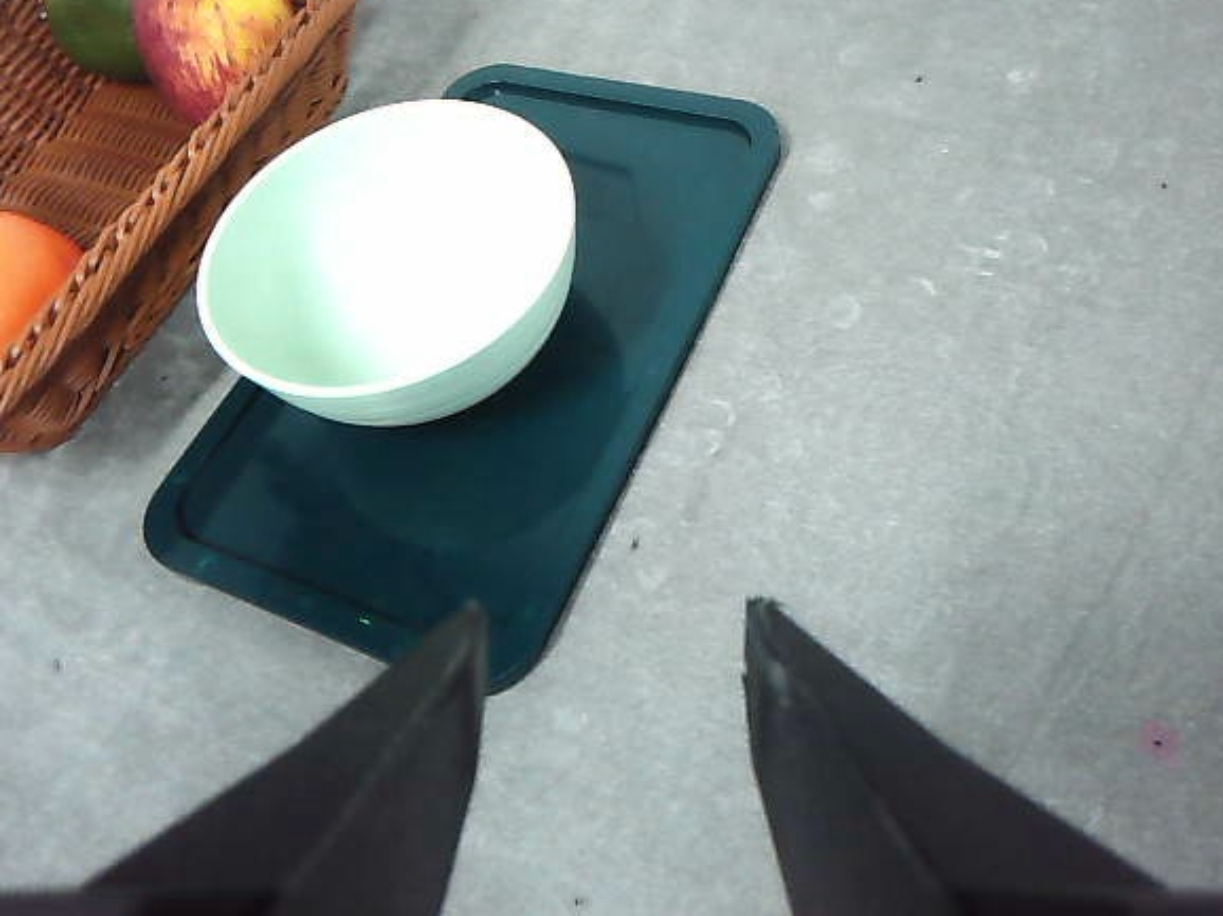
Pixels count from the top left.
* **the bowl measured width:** 12.5 centimeters.
